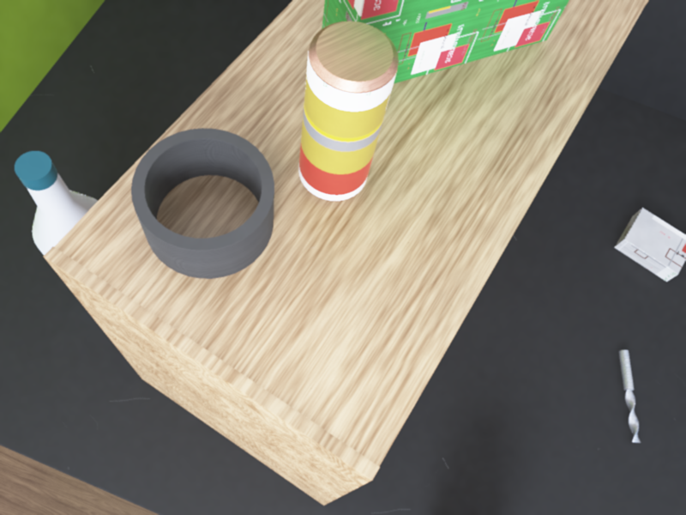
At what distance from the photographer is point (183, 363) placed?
0.452m

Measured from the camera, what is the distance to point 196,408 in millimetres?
662

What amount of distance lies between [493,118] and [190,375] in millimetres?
323

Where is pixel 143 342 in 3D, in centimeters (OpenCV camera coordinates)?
(-15.7, 6.7, 48.7)

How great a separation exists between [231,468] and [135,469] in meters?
0.110

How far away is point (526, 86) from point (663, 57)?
55.0cm

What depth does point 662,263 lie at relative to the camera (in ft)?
2.881

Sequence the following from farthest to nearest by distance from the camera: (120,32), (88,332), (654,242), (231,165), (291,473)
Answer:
1. (120,32)
2. (654,242)
3. (88,332)
4. (291,473)
5. (231,165)

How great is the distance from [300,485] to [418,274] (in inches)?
14.01

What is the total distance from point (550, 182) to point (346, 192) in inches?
23.20

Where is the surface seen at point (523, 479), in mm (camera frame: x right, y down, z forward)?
(223, 274, 763)

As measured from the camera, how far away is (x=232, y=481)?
725 millimetres

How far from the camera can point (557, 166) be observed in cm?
96.2

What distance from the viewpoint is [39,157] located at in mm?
533

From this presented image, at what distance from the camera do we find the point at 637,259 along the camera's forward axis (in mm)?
902

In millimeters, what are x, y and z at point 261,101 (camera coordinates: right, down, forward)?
(-65, -126, 499)

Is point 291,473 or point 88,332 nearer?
point 291,473

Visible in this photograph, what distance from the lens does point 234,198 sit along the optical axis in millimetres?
460

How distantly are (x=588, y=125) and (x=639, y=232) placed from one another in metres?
0.209

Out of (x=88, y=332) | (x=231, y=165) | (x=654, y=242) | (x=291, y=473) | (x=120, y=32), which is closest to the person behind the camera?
(x=231, y=165)

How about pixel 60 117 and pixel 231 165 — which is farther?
pixel 60 117

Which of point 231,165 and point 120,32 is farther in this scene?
point 120,32

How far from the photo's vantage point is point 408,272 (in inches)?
17.78
